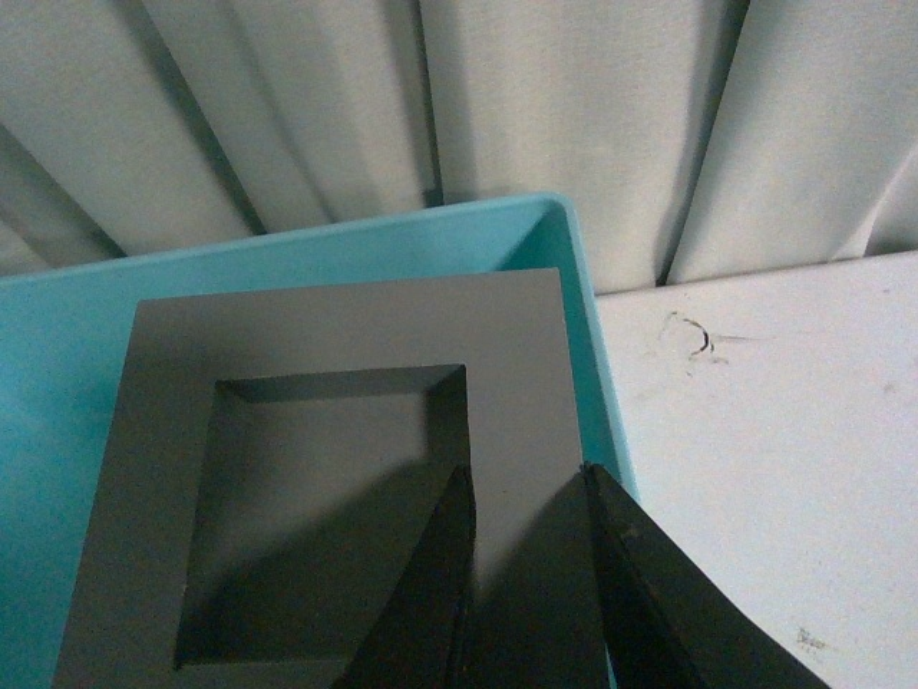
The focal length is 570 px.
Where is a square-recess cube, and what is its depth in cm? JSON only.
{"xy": [294, 427], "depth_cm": 11.1}
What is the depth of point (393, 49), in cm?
19.6
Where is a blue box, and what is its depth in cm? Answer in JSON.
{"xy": [65, 322], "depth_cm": 26.6}
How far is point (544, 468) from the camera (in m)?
0.093
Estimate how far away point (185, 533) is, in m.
0.094
